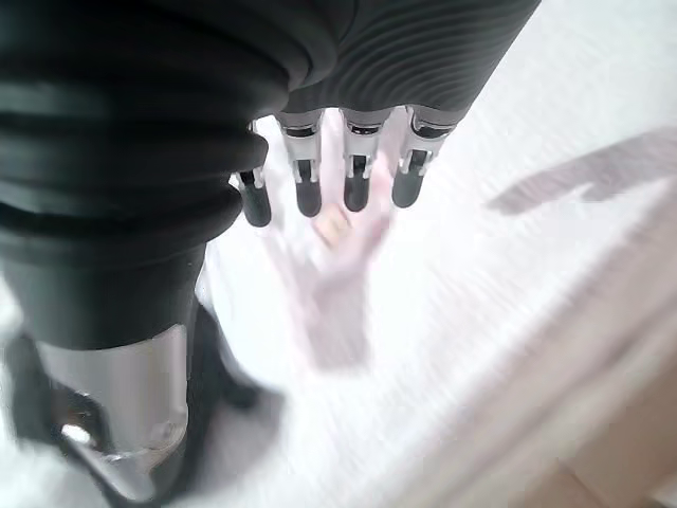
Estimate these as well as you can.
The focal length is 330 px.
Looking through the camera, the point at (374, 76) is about 8.2 centimeters away.
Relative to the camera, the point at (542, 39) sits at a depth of 20.9 centimeters.
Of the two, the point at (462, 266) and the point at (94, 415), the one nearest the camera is the point at (94, 415).
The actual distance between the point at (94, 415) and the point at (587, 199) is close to 27.7 centimeters.
